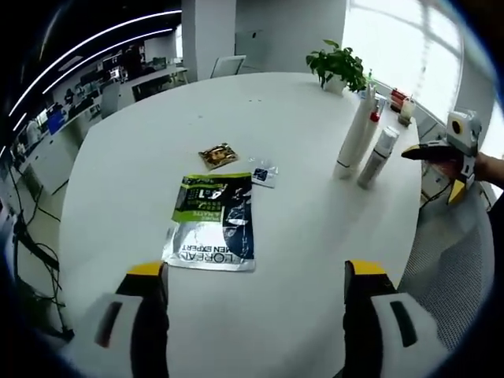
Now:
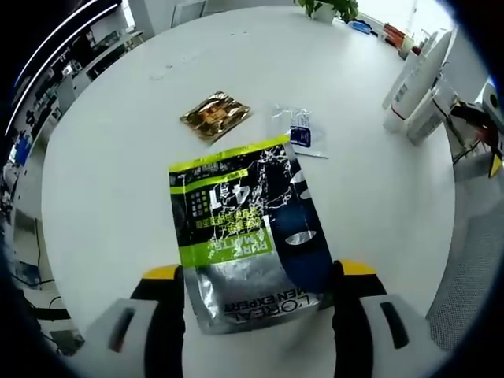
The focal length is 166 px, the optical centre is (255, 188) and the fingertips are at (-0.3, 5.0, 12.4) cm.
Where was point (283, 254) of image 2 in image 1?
[225, 226]
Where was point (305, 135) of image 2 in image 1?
[263, 174]
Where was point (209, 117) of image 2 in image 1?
[214, 156]
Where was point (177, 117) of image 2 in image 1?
[197, 152]
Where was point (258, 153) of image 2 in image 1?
[231, 178]
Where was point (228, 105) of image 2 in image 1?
[227, 152]
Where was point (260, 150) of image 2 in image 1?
[232, 177]
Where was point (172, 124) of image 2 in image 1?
[192, 155]
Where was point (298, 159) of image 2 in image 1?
[252, 185]
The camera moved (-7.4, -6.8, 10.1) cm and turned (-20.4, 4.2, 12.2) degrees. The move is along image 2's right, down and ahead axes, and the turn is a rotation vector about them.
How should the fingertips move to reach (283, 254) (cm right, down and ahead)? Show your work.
In image 1: (225, 226)
Lens distortion: small
With the camera's turn undone = (225, 226) rotated by (20.4, -4.2, -12.2) degrees = (215, 173)
Parallax in y = 173 - 254 = -81 px
Pixels from centre = 173 - 188 = -15 px
Depth = (focal length * move down - pixels from centre * move ahead) / parallax = (166 * (-6.8) - (-15) * 10.1) / (-81) = (-1128.8 - (-151.5)) / (-81) = -977.3 / (-81) = 12.1 cm
Right of the camera ~ 2.2 cm
Down from the camera ~ 5.1 cm
From the fingertips = (right, down, depth) - fingertips = (2.2, 5.1, 12.1) - (-0.3, 5.0, 12.4) = (2.5, 0.1, -0.3) cm
Is that point where the fingertips would close? maybe
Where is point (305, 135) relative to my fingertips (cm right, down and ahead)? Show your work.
In image 1: (263, 174)
Lens distortion: small
With the camera's turn undone = (263, 174) rotated by (20.4, -4.2, -12.2) degrees = (241, 110)
Parallax in x = 241 - 305 = -64 px
Pixels from centre = 241 - 255 = -14 px
Depth = (focal length * move right - pixels from centre * move ahead) / parallax = (166 * (-7.4) - (-14) * 10.1) / (-64) = (-1228.4 - (-141.4)) / (-64) = -1087 / (-64) = 17.0 cm
Right of the camera ~ 5.5 cm
Down from the camera ~ -5.7 cm
From the fingertips = (right, down, depth) - fingertips = (5.5, -5.7, 17.0) - (-0.3, 5.0, 12.4) = (5.8, -10.7, 4.6) cm
Is that point where the fingertips would close? no
